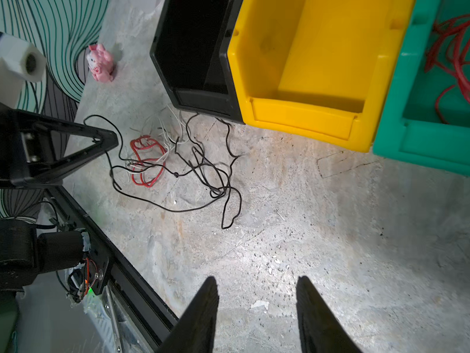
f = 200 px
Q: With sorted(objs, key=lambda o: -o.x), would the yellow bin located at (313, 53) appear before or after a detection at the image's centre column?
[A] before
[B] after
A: [A] before
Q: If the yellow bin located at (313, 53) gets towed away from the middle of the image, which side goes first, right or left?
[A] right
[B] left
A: [A] right
